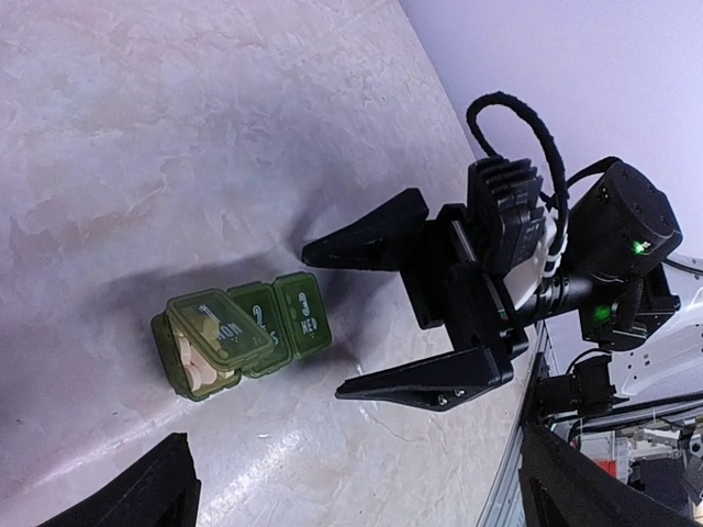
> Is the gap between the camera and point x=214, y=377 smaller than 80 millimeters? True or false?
False
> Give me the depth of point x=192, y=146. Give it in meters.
0.194 meters
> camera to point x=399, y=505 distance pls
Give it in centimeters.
24.5 centimeters
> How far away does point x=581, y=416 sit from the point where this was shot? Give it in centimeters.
49.1 centimeters
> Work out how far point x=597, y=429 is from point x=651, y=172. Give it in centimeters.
56.8 centimeters
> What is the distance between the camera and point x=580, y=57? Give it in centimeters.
53.8 centimeters
